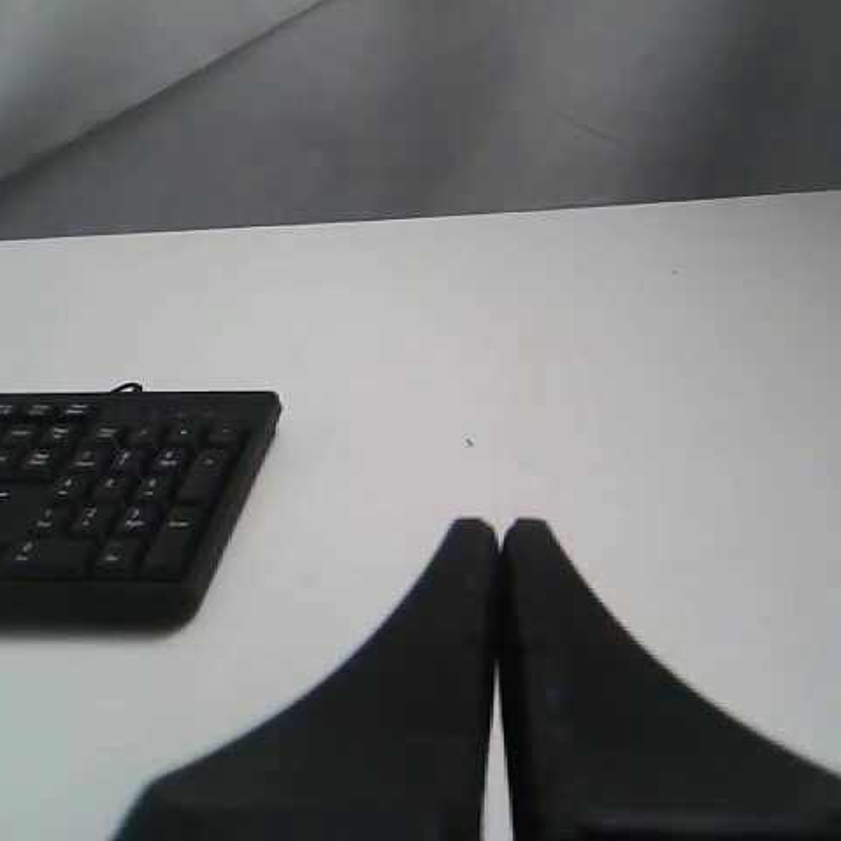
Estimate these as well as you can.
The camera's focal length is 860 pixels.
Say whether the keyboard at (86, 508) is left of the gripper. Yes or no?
yes
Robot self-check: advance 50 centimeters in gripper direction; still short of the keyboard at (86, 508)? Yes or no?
no
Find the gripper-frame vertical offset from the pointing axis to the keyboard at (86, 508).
down: 9.2 centimeters
